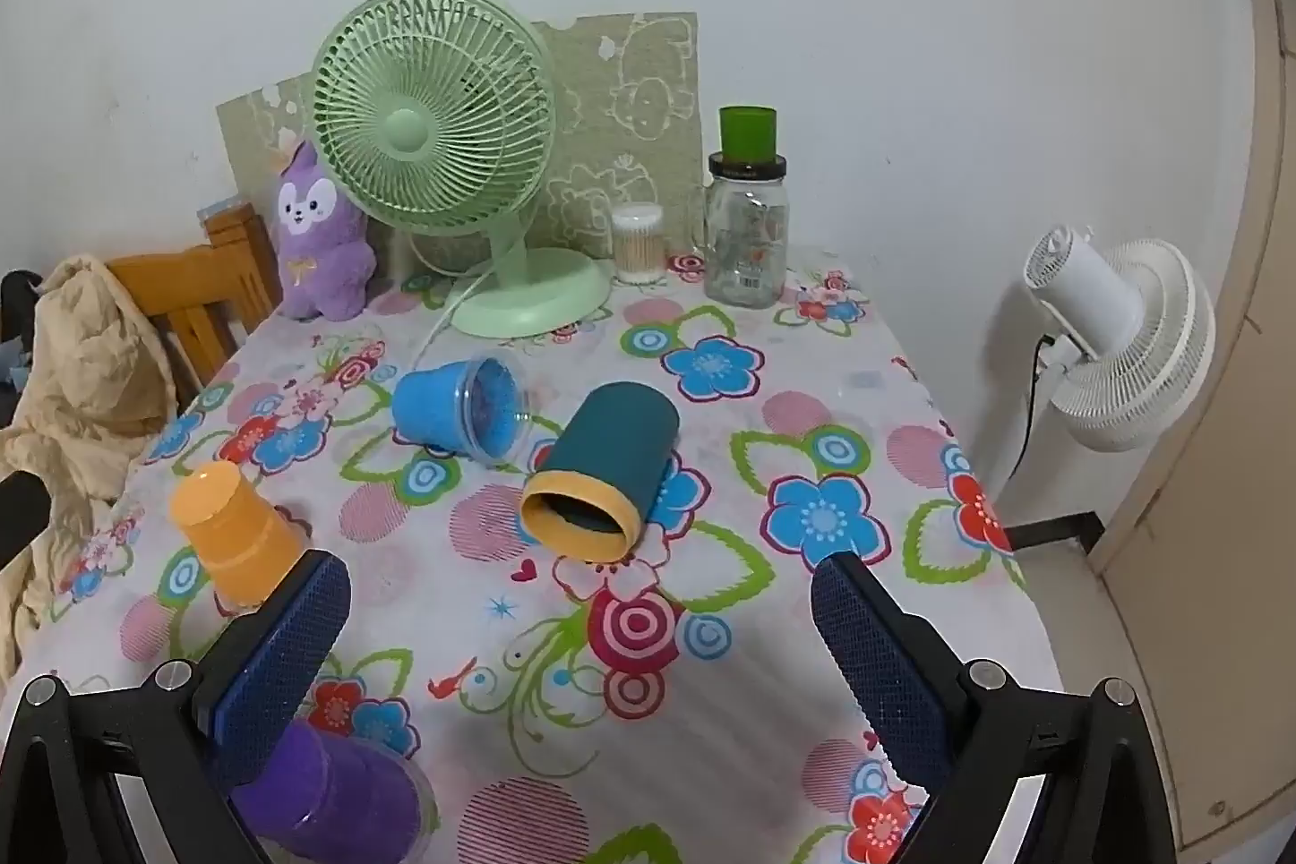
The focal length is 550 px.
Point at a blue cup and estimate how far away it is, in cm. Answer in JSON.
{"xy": [463, 397], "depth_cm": 34.7}
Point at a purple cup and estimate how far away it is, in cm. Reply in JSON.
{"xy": [339, 801], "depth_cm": 14.5}
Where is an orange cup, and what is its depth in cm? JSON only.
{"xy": [239, 538], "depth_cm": 26.8}
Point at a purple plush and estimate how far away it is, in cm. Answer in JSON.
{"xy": [324, 255], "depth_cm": 56.4}
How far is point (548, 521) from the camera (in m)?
0.318
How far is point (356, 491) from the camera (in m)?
0.375
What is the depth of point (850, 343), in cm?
45.6
